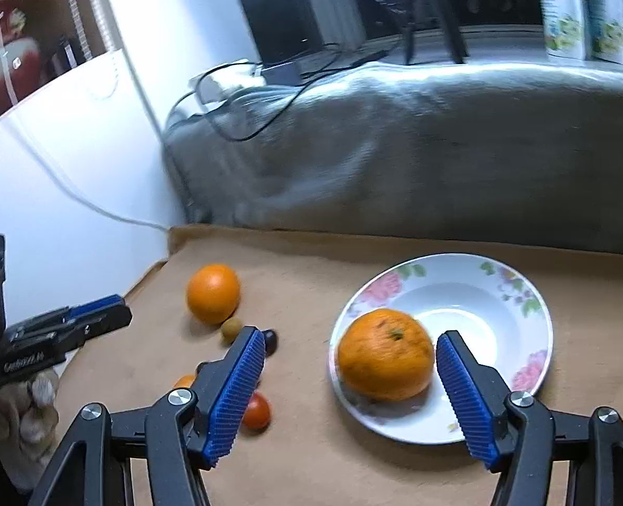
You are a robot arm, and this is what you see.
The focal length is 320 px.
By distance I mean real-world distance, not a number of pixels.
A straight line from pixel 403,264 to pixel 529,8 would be 0.93 meters long.
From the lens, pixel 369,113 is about 0.27 meters away.
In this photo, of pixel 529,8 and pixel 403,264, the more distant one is pixel 529,8.
